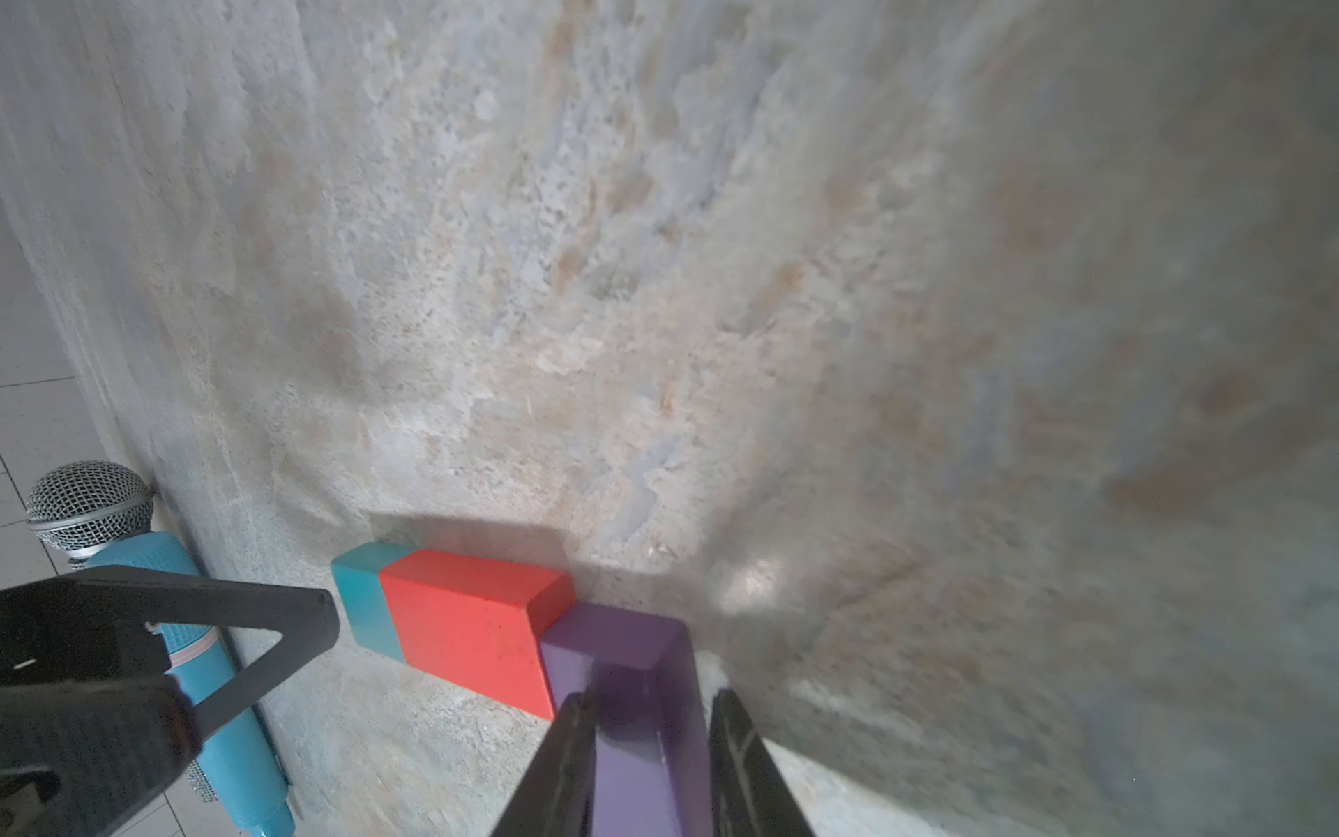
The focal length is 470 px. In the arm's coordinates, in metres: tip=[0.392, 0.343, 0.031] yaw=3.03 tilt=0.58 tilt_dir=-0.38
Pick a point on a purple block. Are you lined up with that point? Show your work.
Purple block: at (622, 652)
Going straight down, the gripper lands at: (654, 707)
Error right in the picture ≈ -0.006 m
Error up in the picture ≈ 0.010 m
Picture right, in the arm's axes = (cos(yaw), sin(yaw)) = (cos(3.03), sin(3.03)) = (-0.994, 0.111)
Picture up, in the arm's axes = (-sin(yaw), cos(yaw)) = (-0.111, -0.994)
Move = error right * picture right + error up * picture up = -0.006 * (-0.994, 0.111) + 0.010 * (-0.111, -0.994) = (0.005, -0.011) m
Goal = tip + move = (0.392, 0.343) + (0.005, -0.011) = (0.397, 0.332) m
Distance to move = sqrt(0.005^2 + (-0.011)^2) = 0.012 m
Lined up (within 0.02 m)? 0.012 < 0.02, so yes
